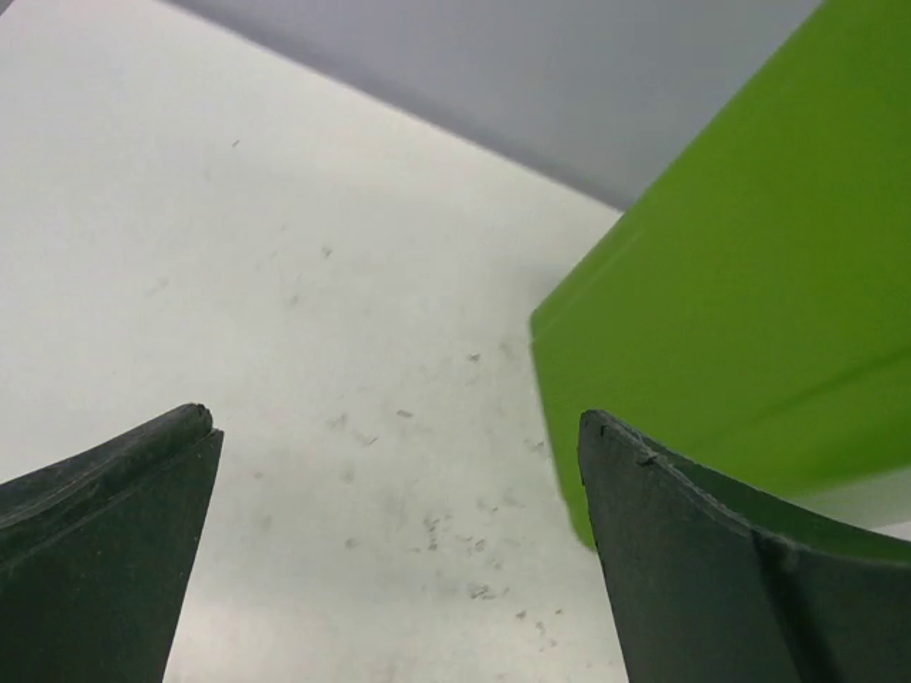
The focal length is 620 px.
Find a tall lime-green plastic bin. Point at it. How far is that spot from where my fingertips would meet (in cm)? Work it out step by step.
Where the fingertips would meet: at (393, 419), depth ≈ 14.9 cm
Tall lime-green plastic bin: at (785, 316), depth ≈ 33.7 cm
Forward = object depth - fingertip depth = 33.7 - 14.9 = 18.8 cm
Right of the fingertips ≈ 20.9 cm
Down from the fingertips ≈ -3.5 cm
Straight-line distance = sqrt(forward^2 + right^2 + down^2) = sqrt(18.8^2 + 20.9^2 + (-3.5)^2) = 28.3 cm
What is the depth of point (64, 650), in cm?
8.7
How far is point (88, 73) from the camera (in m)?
0.510
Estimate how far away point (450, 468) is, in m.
0.474
